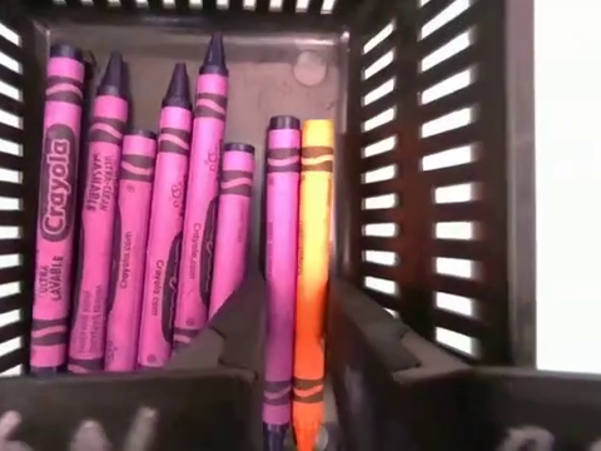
Input: To approach the orange crayon at pixel (318,129) from the side away from the pink-purple crayon at pixel (137,163), do I come in from the left or right, in the camera view?
1) left 2) right
Output: 2)
Input: If the image were flipped so that left becomes right, which side of the orange crayon at pixel (318,129) would the purple crayon at pixel (165,237) be on, right or left?
1) right 2) left
Output: 1)
Input: If detections are sorted by top-left-origin y in ascending order, which comes first, the purple crayon at pixel (165,237) or the orange crayon at pixel (318,129)?
1) the purple crayon 2) the orange crayon
Output: 2)
Input: If this photo were cut into a left photo and a right photo, which one, left or right, would the pink-purple crayon at pixel (137,163) mostly fit into?
1) left 2) right
Output: 1)
